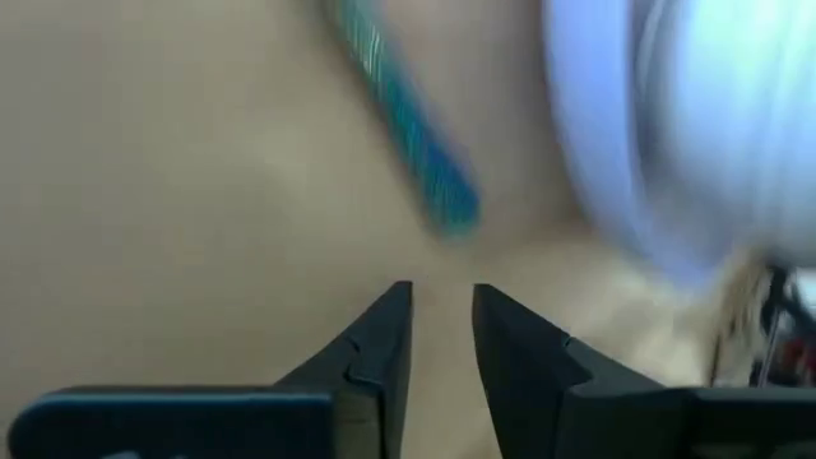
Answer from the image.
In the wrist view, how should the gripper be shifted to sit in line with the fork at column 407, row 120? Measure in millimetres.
11 mm left and 45 mm up to line up with the fork at column 407, row 120.
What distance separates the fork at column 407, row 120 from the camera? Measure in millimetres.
115 mm or so.
